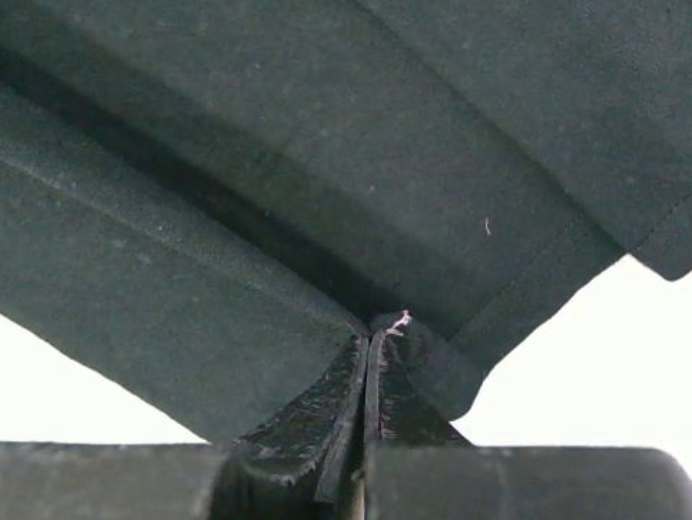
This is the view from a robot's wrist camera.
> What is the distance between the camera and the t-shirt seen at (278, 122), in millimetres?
About 156 millimetres.
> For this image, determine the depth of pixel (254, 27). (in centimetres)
About 14.6 centimetres.
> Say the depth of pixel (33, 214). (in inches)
About 6.4 inches.
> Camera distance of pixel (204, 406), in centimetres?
About 18.8 centimetres.
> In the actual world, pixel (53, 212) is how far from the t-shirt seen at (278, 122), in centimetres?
About 6.7 centimetres.
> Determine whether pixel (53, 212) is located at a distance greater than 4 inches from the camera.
Yes.
